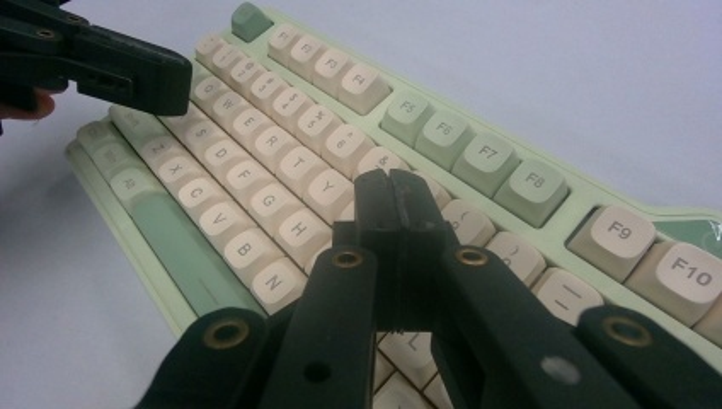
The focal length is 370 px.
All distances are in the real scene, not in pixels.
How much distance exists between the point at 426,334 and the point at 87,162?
18.2 cm

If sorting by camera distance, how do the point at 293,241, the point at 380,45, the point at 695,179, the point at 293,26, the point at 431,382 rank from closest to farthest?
1. the point at 431,382
2. the point at 293,241
3. the point at 695,179
4. the point at 293,26
5. the point at 380,45

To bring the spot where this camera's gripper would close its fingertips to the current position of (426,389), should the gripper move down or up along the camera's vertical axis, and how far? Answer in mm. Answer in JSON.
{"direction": "down", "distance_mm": 45}

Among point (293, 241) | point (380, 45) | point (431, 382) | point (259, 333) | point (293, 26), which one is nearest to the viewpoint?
point (259, 333)

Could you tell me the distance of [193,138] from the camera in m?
0.170

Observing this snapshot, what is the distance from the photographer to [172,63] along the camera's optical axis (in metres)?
0.143

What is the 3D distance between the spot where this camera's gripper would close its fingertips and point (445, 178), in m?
0.038

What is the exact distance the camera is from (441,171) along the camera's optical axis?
0.459 feet

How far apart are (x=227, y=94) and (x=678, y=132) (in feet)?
0.697

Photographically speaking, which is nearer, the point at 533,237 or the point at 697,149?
the point at 533,237

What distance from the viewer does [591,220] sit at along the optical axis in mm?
116

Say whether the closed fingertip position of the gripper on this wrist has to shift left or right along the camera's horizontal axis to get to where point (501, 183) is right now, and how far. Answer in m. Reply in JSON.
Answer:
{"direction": "right", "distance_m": 0.040}

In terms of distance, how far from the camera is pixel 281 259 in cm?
13.2

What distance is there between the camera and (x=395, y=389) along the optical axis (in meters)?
0.103

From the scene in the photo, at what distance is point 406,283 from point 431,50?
0.618ft

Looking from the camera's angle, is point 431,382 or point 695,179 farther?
point 695,179

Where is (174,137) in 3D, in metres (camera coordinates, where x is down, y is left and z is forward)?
(-0.032, 0.090, 0.178)

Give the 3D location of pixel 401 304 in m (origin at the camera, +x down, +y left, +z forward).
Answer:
(0.021, -0.009, 0.079)

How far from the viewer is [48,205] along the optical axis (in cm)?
20.1

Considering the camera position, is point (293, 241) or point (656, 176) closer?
point (293, 241)

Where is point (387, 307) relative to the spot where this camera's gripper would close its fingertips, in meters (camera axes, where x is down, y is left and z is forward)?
(0.015, 0.003, -0.033)

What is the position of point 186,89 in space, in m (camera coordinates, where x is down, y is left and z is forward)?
(-0.047, 0.071, 0.151)

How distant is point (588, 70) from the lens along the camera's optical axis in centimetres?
19.7

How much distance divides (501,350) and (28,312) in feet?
0.686

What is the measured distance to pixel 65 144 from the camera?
0.226m

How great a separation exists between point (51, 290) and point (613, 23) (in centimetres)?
32.9
